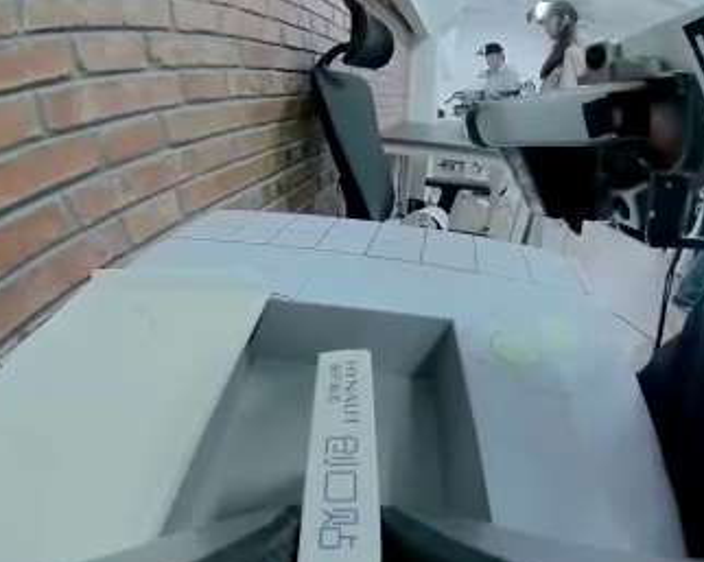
Query: From the camera's point of view, is the spot at pixel (438, 256) more than 30 cm away? Yes or no?
Result: Yes
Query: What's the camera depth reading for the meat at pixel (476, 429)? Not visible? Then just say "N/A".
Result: N/A
Query: Along the viewing direction, how far away is the open box at pixel (399, 377)? Not visible? Then just say "N/A".
Result: 23.0 cm
